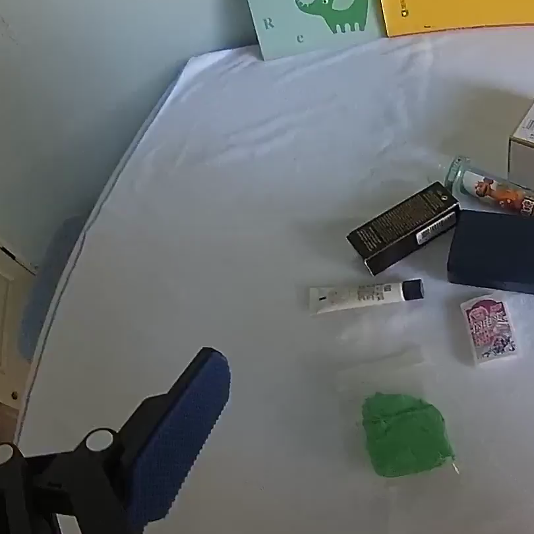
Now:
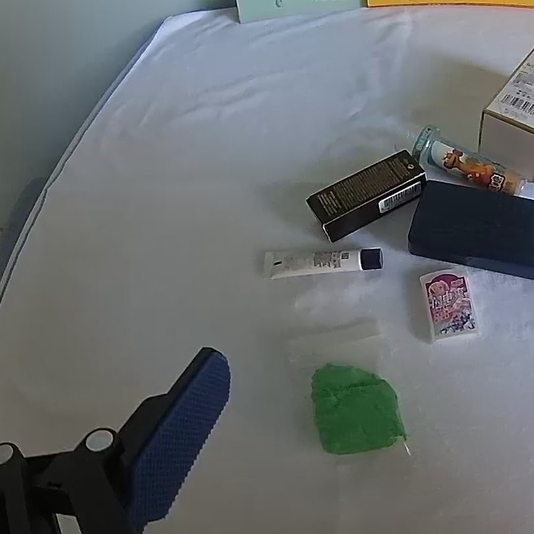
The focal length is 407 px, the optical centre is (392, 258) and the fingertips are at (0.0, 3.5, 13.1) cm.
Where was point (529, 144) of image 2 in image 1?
out of view
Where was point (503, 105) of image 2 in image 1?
[528, 131]
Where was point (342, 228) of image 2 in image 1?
[383, 261]
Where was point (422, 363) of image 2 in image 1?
[467, 386]
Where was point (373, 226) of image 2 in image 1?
[412, 258]
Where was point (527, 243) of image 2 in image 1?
out of view
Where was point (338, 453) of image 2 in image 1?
[390, 476]
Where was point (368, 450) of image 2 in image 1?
[418, 471]
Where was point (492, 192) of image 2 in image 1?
[524, 216]
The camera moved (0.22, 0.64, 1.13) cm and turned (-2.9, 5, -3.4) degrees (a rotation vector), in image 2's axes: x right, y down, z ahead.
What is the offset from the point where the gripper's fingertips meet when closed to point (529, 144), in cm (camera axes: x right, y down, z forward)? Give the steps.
Match in image 1: out of view, so can't triangulate
Depth ≈ 25.2 cm
Right of the camera ≈ 9.1 cm
Down from the camera ≈ -7.6 cm
Offset = (right, down, depth) - fingertips = (9.1, -7.6, 25.2) - (0.0, 3.5, 13.1) = (9.1, -11.1, 12.1) cm
Between the fingers? no
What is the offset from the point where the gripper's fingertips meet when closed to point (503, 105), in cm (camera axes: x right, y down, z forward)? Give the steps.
Match in image 1: (528, 131)
Lens distortion: too large to triangulate
Depth ≈ 25.8 cm
Right of the camera ≈ 7.6 cm
Down from the camera ≈ -10.5 cm
Offset = (right, down, depth) - fingertips = (7.6, -10.5, 25.8) - (0.0, 3.5, 13.1) = (7.6, -14.0, 12.7) cm
Between the fingers? no
